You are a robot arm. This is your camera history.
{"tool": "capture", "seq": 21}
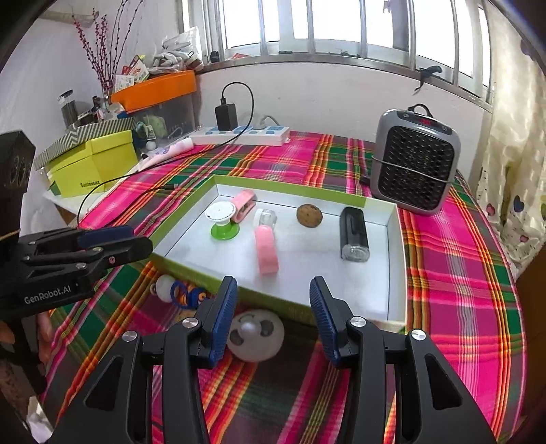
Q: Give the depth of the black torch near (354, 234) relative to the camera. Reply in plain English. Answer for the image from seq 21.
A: I'd estimate 198 millimeters.
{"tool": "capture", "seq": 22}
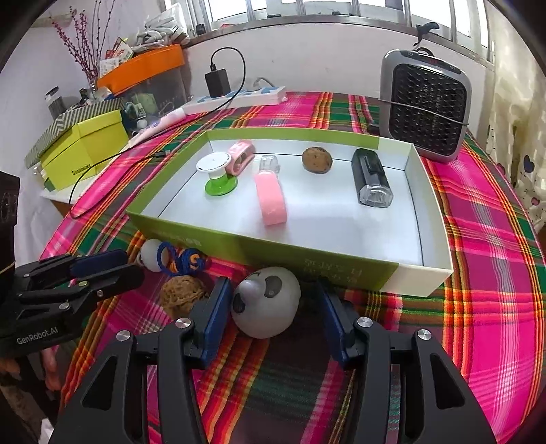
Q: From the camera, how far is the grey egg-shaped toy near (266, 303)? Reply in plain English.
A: The grey egg-shaped toy near (266, 303) sits about 102 millimeters away.
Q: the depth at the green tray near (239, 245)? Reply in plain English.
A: That's 122 millimeters.
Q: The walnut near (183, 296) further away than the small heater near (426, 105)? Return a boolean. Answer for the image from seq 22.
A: False
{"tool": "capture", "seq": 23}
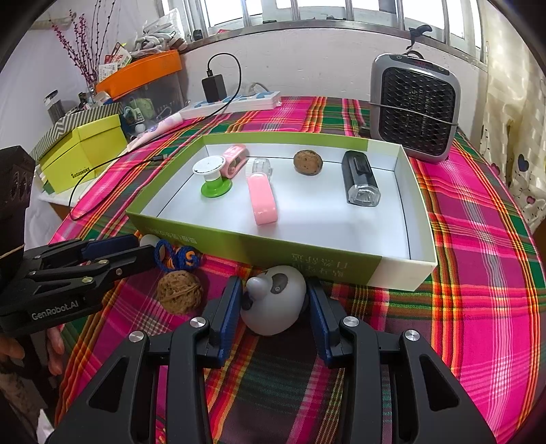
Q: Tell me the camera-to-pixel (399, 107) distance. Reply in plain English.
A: About 178 millimeters.
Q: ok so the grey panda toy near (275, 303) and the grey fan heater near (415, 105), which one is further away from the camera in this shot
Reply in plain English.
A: That's the grey fan heater.
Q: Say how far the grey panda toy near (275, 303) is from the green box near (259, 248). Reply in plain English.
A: I'd say 36 millimeters.
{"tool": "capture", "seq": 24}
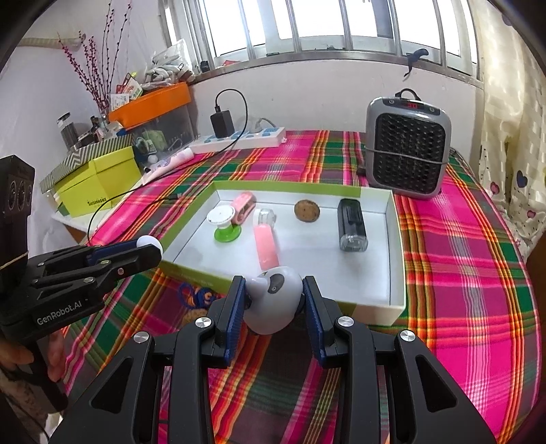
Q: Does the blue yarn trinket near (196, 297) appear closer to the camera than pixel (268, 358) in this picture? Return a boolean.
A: False
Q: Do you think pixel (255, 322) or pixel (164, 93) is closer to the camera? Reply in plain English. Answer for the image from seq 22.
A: The closer one is pixel (255, 322).
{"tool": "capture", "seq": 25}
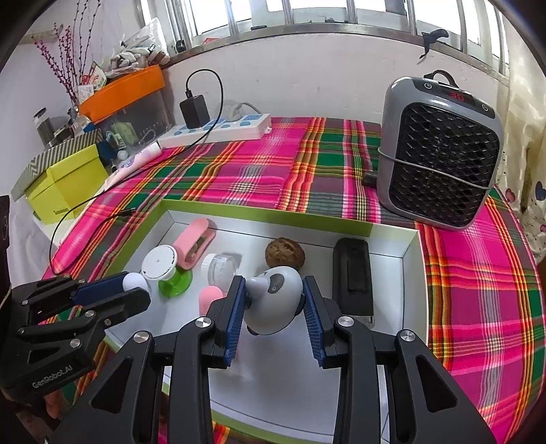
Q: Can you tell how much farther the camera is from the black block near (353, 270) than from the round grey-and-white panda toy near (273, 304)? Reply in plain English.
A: by 23 millimeters
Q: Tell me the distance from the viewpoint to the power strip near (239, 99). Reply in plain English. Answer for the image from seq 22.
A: 379 millimeters.
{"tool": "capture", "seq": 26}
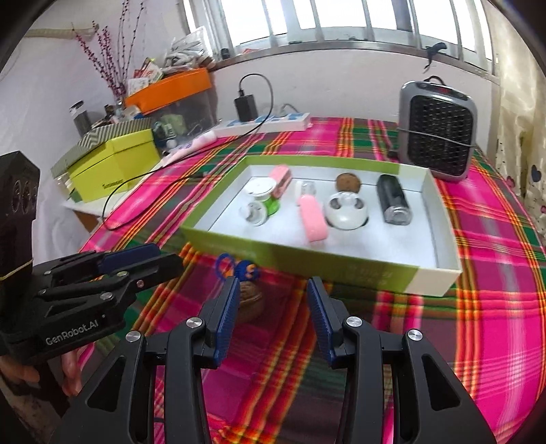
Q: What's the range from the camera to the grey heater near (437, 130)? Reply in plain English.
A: Its depth is about 180 millimeters.
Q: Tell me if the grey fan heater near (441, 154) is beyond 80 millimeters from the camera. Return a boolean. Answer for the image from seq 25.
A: True
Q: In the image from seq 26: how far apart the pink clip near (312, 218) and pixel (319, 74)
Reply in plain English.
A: They're about 511 millimeters apart.
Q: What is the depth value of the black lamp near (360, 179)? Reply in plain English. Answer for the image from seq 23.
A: Around 165 millimeters.
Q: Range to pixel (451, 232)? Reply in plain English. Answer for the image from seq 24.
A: It's roughly 190 millimeters from the lens.
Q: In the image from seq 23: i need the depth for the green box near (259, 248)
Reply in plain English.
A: Around 126 millimeters.
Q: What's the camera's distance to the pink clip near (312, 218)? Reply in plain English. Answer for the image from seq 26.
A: 181 millimeters, roughly.
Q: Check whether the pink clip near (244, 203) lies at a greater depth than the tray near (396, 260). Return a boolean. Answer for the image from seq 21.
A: True
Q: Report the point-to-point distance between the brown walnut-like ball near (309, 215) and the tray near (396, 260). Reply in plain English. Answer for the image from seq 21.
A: It's about 102 millimeters.
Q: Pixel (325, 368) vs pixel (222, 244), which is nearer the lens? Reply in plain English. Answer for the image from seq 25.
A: Pixel (325, 368) is nearer the lens.
